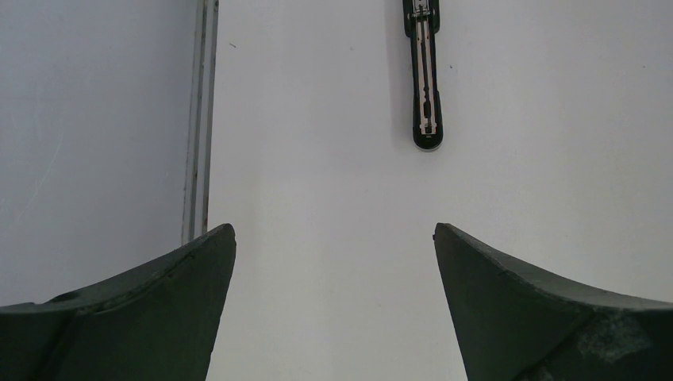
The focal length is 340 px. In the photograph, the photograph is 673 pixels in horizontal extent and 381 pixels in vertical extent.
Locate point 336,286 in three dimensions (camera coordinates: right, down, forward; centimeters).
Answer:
(-0.2, 9.2, 34.0)

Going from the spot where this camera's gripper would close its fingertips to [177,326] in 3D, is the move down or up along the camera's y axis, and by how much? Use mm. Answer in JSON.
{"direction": "down", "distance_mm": 20}

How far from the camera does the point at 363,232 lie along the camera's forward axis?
0.344m

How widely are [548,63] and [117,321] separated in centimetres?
39.3

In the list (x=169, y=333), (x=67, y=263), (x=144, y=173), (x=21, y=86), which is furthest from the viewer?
(x=144, y=173)

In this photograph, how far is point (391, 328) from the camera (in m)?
0.319

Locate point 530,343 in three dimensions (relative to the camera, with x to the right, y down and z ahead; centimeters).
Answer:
(4.3, 3.4, 7.7)

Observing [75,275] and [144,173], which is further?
[144,173]

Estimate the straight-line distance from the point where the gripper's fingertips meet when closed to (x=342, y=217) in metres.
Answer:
0.203

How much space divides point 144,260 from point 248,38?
0.294 m

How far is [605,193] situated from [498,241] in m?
0.100

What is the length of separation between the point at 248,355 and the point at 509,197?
301mm

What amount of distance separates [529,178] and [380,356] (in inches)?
8.48

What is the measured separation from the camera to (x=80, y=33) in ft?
1.072

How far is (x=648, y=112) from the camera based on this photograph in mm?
301

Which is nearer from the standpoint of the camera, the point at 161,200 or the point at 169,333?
the point at 169,333

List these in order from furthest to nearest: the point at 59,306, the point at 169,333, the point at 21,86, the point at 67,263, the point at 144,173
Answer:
the point at 144,173 > the point at 67,263 > the point at 21,86 > the point at 169,333 > the point at 59,306

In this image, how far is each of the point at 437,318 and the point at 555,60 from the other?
27.2 cm

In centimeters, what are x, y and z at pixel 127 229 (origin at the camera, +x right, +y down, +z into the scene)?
(-22.8, 3.9, 36.5)

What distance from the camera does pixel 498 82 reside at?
34.0 cm

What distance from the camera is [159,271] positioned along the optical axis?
9.1cm

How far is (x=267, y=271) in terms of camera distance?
1.184ft

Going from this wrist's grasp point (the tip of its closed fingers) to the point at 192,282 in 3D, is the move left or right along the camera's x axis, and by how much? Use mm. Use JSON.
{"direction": "left", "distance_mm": 43}

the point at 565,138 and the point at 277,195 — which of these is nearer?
the point at 565,138

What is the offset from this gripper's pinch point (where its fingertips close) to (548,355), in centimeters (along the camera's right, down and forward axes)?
(4.5, 1.6, -8.0)

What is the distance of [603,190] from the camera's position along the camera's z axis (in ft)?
0.976

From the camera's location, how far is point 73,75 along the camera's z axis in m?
0.317
